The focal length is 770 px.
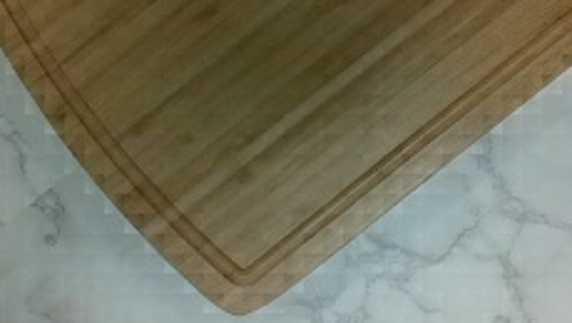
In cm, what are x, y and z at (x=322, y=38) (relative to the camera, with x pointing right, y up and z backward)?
(2.1, 7.1, -44.0)

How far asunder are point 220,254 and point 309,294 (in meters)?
0.057

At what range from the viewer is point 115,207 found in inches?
17.41

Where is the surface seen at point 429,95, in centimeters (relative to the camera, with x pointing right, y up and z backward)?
(8.1, 3.7, -43.3)

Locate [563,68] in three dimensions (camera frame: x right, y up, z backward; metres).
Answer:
(0.154, 0.052, -0.430)

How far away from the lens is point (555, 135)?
44.3 cm

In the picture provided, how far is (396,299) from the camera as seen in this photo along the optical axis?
1.457 ft

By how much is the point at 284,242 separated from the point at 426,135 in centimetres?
10.0

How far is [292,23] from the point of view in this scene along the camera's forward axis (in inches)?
17.36

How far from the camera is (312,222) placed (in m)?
0.434

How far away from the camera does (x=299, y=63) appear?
17.30 inches

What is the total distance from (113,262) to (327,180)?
136 mm

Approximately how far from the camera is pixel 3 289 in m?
0.459

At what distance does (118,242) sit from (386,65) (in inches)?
7.42

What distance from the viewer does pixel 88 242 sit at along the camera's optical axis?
0.458 meters

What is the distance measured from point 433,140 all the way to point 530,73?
0.215 ft

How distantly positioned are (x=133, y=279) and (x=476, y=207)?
0.203 metres

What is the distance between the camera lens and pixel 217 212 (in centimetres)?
43.7
